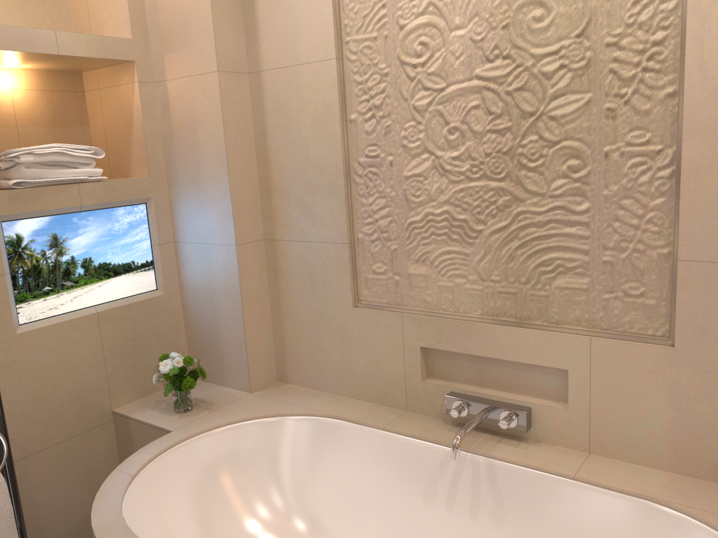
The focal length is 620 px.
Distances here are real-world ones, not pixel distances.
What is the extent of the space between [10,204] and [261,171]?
870 millimetres

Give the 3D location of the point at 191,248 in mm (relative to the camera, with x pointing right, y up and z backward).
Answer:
(-684, 84, -2533)

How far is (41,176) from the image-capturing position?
2.14 meters

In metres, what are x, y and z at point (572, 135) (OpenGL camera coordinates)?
(0.60, 0.37, -1.73)

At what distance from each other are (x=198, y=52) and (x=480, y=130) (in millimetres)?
1104

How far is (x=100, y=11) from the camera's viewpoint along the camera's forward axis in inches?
96.8

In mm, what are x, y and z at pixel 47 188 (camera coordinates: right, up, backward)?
(-1077, 277, -2149)

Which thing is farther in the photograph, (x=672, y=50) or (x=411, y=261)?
(x=411, y=261)

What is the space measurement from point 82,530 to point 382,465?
119 centimetres

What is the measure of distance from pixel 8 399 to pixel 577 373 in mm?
1843

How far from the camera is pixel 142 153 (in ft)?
8.12

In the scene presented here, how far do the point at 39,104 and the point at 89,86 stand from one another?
8.6 inches

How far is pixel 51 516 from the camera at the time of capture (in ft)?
7.34

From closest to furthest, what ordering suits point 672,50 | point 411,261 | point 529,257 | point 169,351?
1. point 672,50
2. point 529,257
3. point 411,261
4. point 169,351

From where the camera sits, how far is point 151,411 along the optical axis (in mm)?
2370

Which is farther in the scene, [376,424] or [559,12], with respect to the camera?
[376,424]

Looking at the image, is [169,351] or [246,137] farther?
[169,351]

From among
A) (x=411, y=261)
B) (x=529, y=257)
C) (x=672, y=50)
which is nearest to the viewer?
(x=672, y=50)

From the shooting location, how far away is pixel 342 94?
215 cm

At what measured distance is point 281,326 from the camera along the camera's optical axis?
253 centimetres

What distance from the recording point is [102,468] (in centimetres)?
239

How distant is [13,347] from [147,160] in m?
0.86

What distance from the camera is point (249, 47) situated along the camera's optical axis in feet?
7.67
